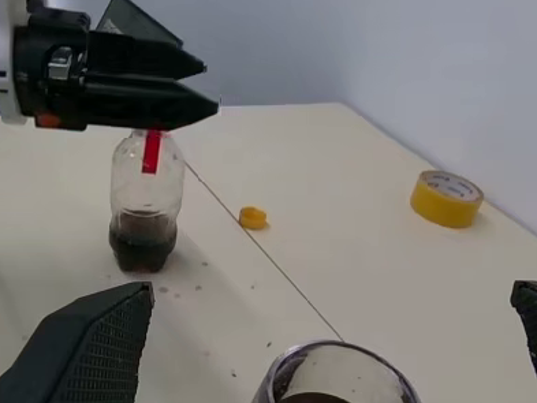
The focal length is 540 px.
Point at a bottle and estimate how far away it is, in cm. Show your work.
Position in the image: (142, 200)
Opposite edges: (109, 199), (180, 203)
Apparent size = √((180 − 109)² + (203 − 199)²) = 71 px
Real size ≈ 6.2 cm
Depth = focal length × real size ÷ apparent size = 540 × 6.2 ÷ 71 = 47.2 cm
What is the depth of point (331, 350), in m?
0.235
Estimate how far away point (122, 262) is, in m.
0.489
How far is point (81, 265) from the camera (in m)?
0.480
